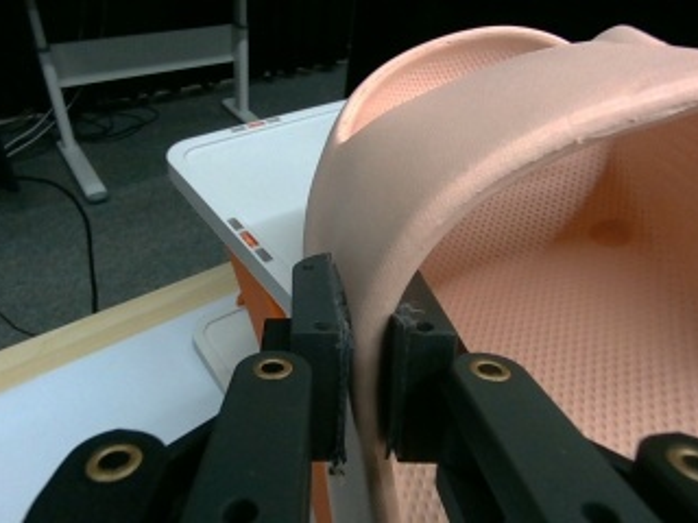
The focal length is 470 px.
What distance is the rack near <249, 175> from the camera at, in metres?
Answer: Looks like 0.256 metres.
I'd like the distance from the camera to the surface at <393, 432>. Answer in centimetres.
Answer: Maybe 8.1 centimetres.
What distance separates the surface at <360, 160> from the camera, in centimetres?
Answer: Maybe 11.1 centimetres.
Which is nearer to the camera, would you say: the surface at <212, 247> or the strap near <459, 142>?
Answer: The strap near <459, 142> is closer.
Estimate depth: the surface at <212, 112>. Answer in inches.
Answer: 83.0 inches from the camera.
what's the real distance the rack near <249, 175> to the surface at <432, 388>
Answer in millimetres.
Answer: That's roughly 203 millimetres.
